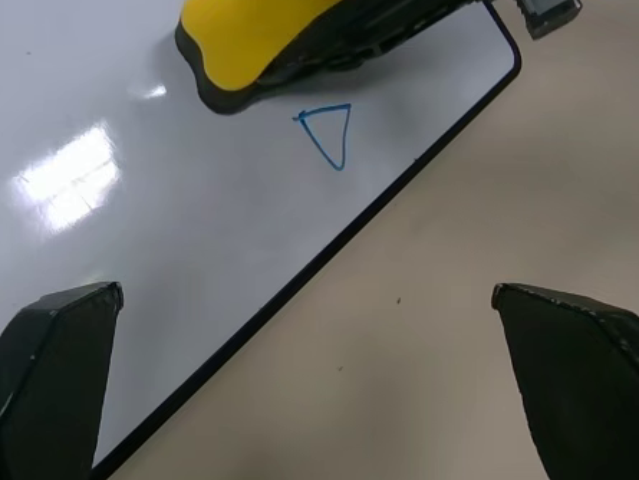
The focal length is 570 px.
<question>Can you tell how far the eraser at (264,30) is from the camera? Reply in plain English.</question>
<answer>Along the camera's viewing axis, the eraser at (264,30) is 7.0 inches out.</answer>
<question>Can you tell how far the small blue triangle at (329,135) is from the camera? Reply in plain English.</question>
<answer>Along the camera's viewing axis, the small blue triangle at (329,135) is 7.9 inches out.</answer>
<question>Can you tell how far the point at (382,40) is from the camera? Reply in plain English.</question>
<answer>Along the camera's viewing axis, the point at (382,40) is 7.0 inches out.</answer>
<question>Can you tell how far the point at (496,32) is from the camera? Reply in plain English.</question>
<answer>Along the camera's viewing axis, the point at (496,32) is 10.6 inches out.</answer>
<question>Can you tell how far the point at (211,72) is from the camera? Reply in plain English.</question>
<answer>Along the camera's viewing axis, the point at (211,72) is 6.8 inches out.</answer>
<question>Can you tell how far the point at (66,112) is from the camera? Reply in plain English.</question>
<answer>Along the camera's viewing axis, the point at (66,112) is 6.0 inches out.</answer>
